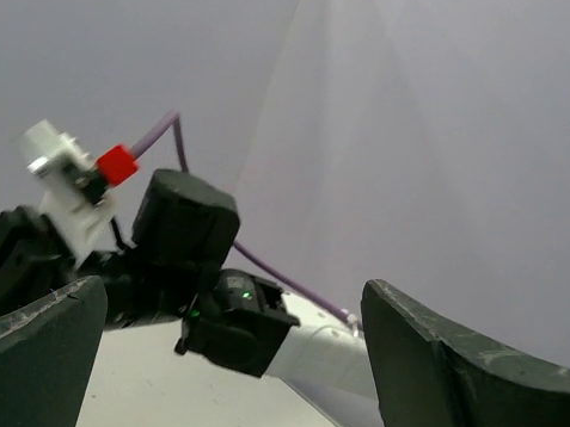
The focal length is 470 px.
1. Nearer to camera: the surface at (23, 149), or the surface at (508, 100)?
Between the surface at (23, 149) and the surface at (508, 100), the one more in the foreground is the surface at (23, 149).
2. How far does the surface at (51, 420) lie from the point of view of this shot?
Along the camera's viewing axis, the surface at (51, 420) is 10.6cm out.
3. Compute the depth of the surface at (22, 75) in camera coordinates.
The estimated depth of the surface at (22, 75) from the camera is 68.6cm.
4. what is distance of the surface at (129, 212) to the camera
The distance from the camera to the surface at (129, 212) is 95.7cm.
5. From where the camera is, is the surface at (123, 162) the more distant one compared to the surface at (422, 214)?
no
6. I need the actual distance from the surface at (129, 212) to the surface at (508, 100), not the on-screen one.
Measured point to point, the surface at (129, 212) and the surface at (508, 100) are 72.4cm apart.
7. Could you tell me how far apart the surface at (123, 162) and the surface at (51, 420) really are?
The distance of the surface at (123, 162) from the surface at (51, 420) is about 17.4cm.
